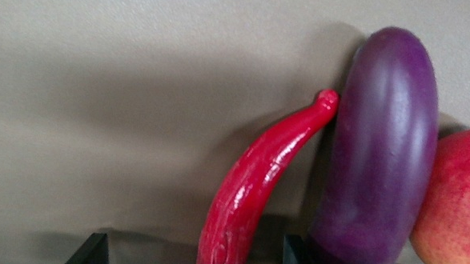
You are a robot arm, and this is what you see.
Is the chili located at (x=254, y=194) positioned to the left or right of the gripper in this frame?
The chili located at (x=254, y=194)? right.
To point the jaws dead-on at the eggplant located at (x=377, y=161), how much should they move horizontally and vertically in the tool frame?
Shift 7.4 centimetres to the right and 5.1 centimetres up.
